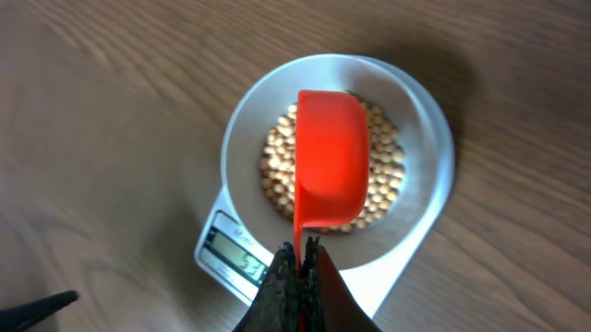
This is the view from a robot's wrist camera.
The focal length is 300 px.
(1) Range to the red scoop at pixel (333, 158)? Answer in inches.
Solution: It's 3.9 inches away.
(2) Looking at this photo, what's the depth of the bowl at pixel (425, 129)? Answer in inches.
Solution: Somewhere near 7.2 inches.
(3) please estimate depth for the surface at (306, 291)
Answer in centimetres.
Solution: Its depth is about 7.1 centimetres.
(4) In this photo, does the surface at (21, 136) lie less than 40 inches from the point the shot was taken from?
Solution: Yes.
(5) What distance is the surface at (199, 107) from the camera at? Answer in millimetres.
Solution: Estimated at 291 millimetres.
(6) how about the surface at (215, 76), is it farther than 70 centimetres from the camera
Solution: No.
